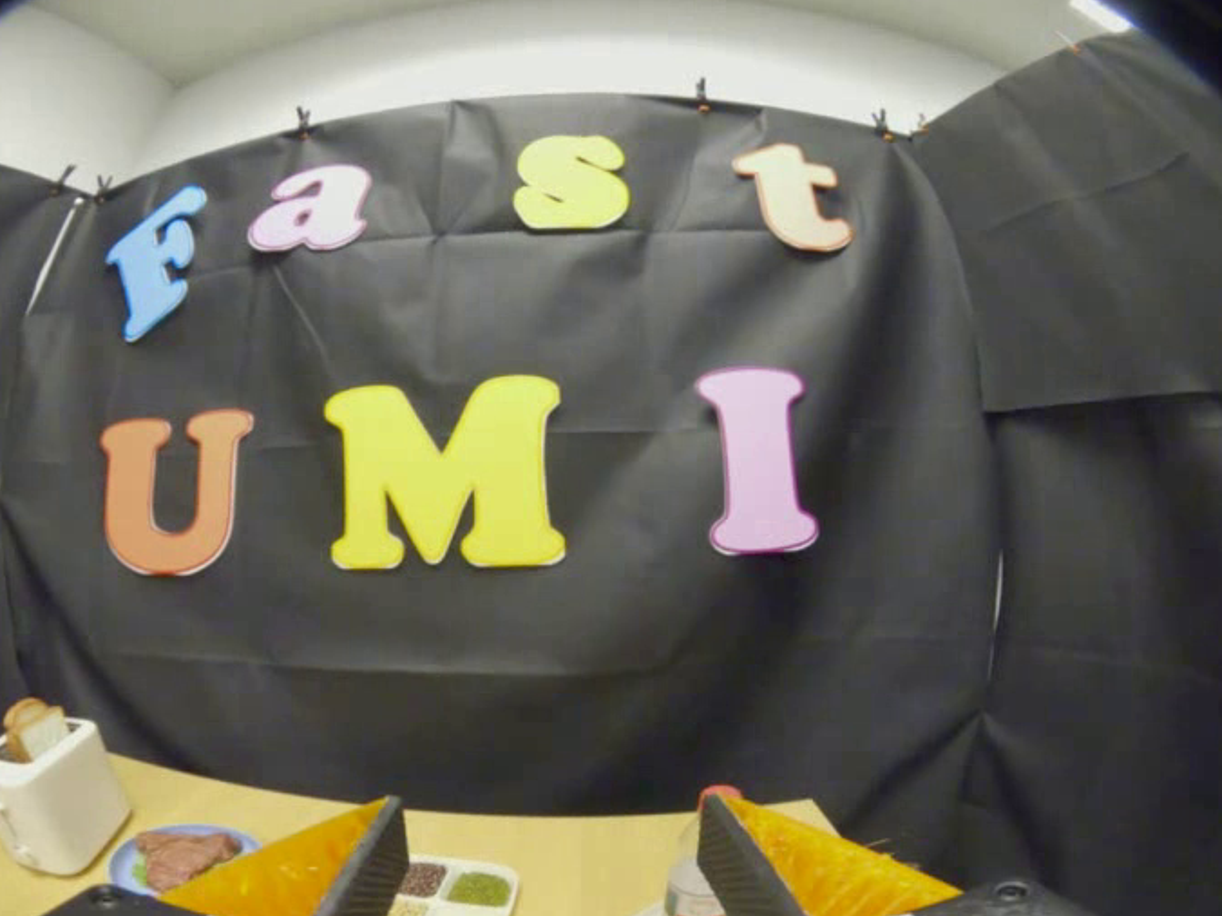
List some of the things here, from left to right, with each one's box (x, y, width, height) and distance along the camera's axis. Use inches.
1. meat piece: [136, 833, 103, 61]; 15.9 in
2. yellow letter: [324, 375, 241, 195]; 31.8 in
3. yellow letter: [512, 136, 118, 94]; 31.7 in

